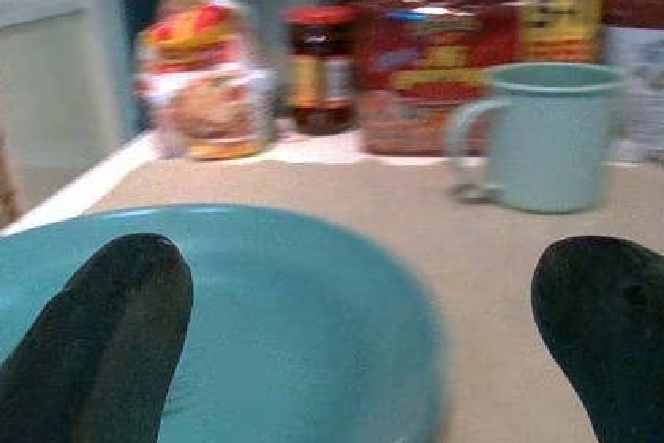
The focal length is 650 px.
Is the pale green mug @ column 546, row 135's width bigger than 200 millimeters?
no
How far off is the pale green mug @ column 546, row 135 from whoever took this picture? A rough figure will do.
Close to 38 centimeters.
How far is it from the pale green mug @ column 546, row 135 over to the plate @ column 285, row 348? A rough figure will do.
Best guess: 21 centimeters.
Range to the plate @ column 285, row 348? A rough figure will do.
Estimated at 26 centimeters.
